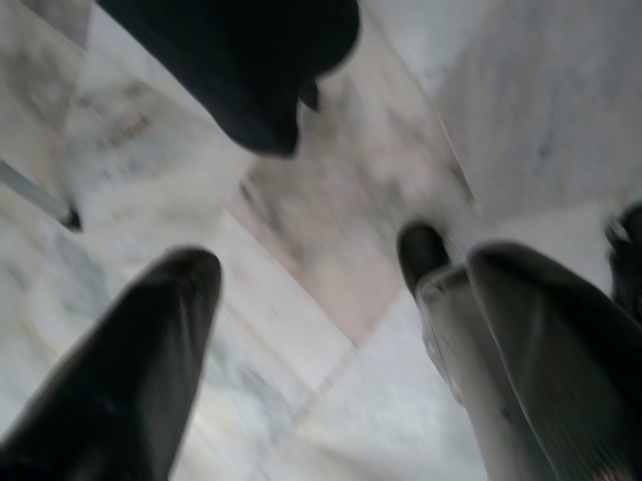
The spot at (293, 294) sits 65.3 cm from the camera.
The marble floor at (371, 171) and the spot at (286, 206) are 14.2 cm apart.
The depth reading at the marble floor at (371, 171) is 61.3 cm.
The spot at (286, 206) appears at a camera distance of 64.1 cm.
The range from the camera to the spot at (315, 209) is 63.3 cm.
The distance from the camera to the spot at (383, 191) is 61.3 cm.
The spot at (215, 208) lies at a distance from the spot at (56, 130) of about 32.1 cm.
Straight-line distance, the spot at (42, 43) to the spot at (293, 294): 59.8 cm.
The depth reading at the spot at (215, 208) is 66.4 cm.
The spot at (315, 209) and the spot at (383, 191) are 10.8 cm apart.
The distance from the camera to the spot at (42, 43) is 68.8 cm.
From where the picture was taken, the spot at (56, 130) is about 70.3 cm away.
